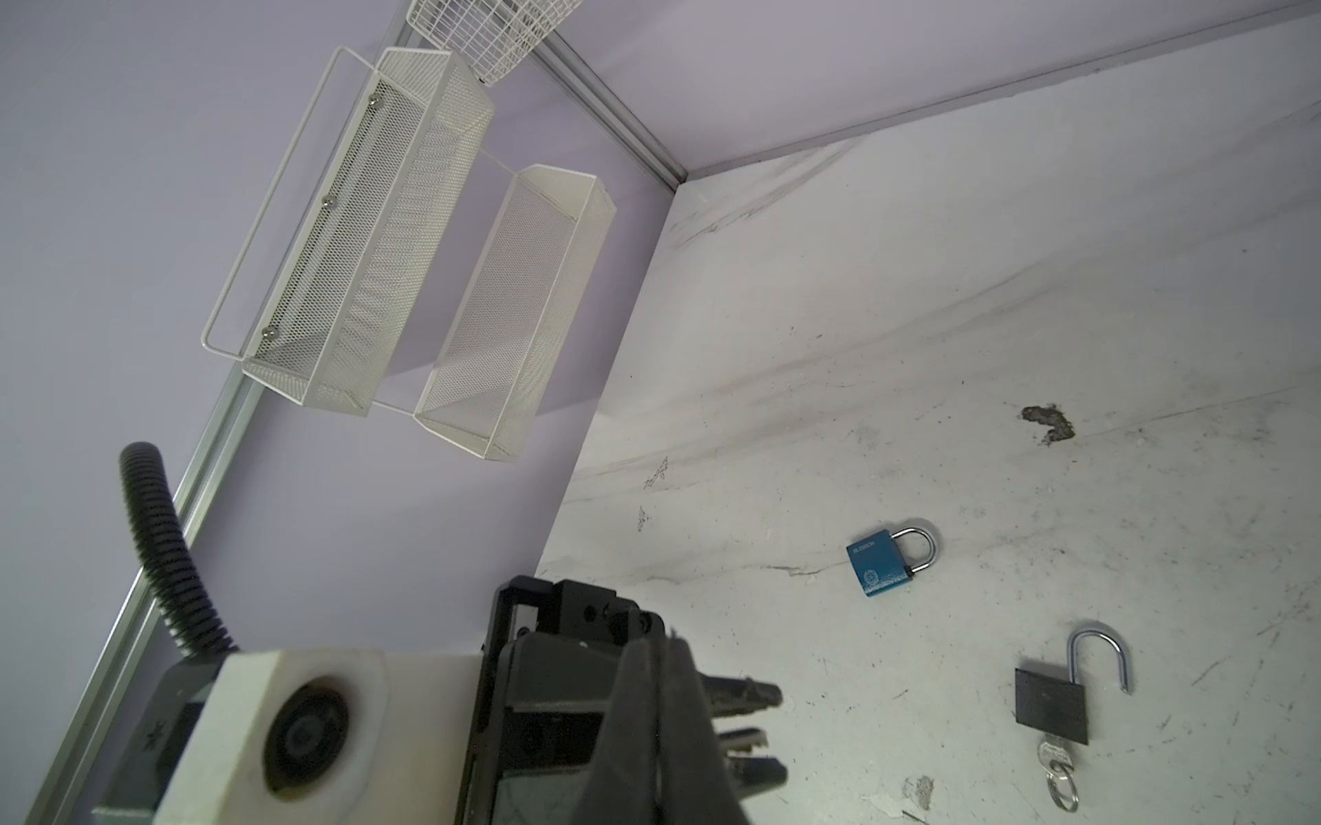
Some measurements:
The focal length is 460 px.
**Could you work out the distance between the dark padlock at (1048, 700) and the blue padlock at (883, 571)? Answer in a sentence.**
The Euclidean distance from the dark padlock at (1048, 700) to the blue padlock at (883, 571) measures 10.6 cm.

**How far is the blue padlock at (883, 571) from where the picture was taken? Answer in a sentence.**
The camera is separated from the blue padlock at (883, 571) by 34.8 cm.

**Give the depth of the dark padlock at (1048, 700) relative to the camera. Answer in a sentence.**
The dark padlock at (1048, 700) has a depth from the camera of 26.8 cm.

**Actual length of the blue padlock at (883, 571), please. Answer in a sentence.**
The true length of the blue padlock at (883, 571), not its pixel size, is 6.2 cm.

